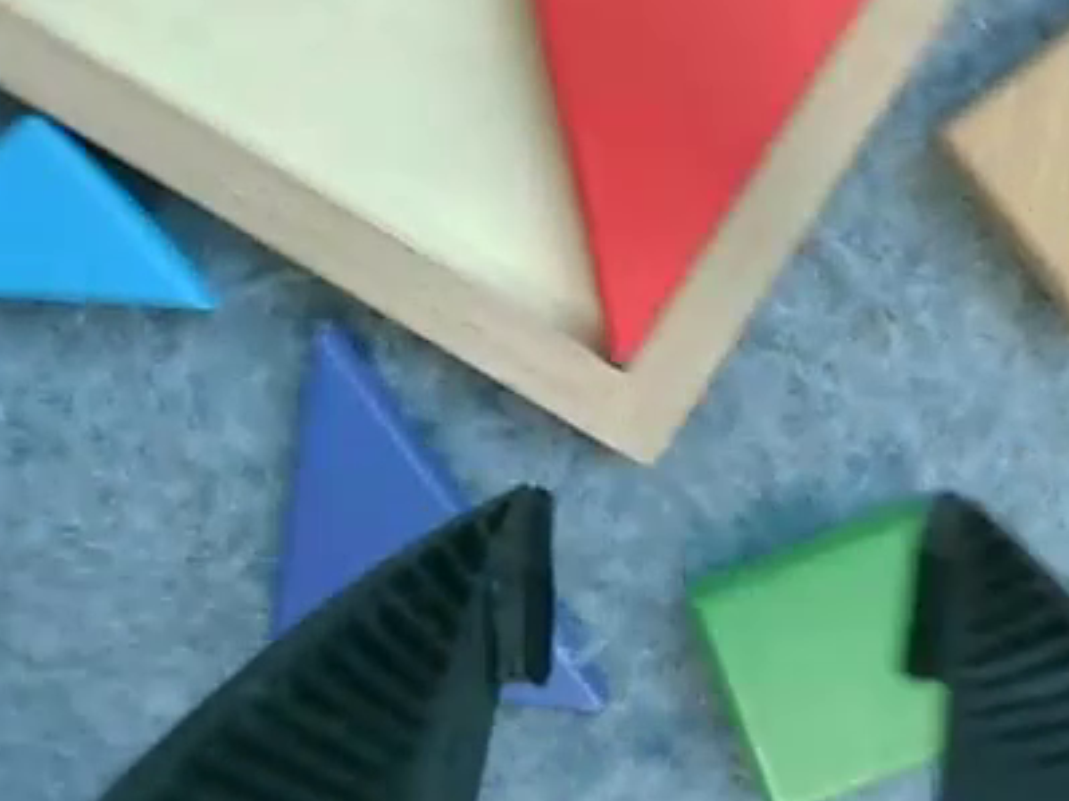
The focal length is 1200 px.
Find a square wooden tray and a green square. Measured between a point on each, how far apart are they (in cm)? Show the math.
Square wooden tray: pixel (282, 17), depth ~ 15.9 cm
Green square: pixel (805, 625), depth ~ 16.3 cm
Gap in the image plane ~ 10.6 cm
Depth gap = 16.3 - 15.9 = 0.4 cm
Distance = sqrt(gap in the image plane**2 + depth gap**2) = sqrt(10.6**2 + 0.4**2) = 10.6 cm
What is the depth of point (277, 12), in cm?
15.9
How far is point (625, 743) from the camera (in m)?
0.173
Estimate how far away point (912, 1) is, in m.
0.154
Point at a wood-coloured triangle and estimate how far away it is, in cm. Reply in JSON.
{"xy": [1038, 143], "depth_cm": 15.7}
